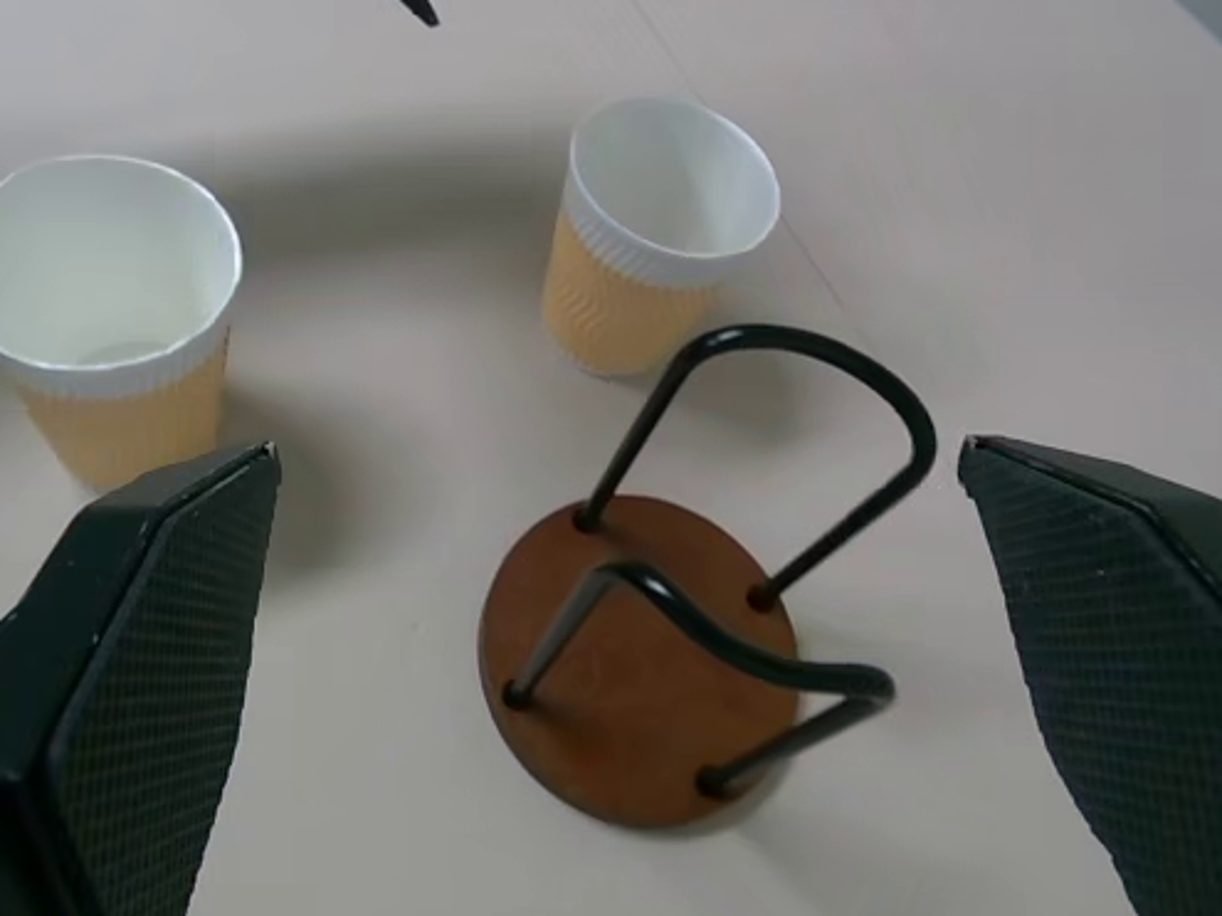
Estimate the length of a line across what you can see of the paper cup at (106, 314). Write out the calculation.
True span ≈ 6.9 cm
Edges: (14, 379), (233, 227)
Span in pixels = √((233 − 14)² + (379 − 227)²) = 267 px
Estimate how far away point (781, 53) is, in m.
0.514
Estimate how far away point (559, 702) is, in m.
0.301
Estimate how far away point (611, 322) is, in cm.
34.8
